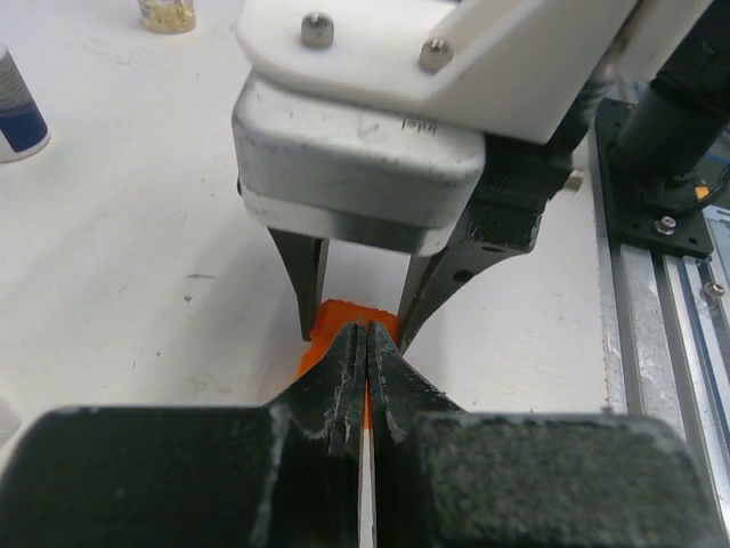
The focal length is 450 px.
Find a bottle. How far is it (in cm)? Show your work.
Location: (165, 16)
Opposite edges: (143, 16), (195, 16)
Span in pixels = 195 − 143 = 52 px
True span ≈ 4.8 cm
Depth = focal length × true span ÷ span in pixels = 450 × 4.8 ÷ 52 = 41.5 cm
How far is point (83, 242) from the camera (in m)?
0.26
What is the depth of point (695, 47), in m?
0.28
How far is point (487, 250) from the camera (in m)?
0.15
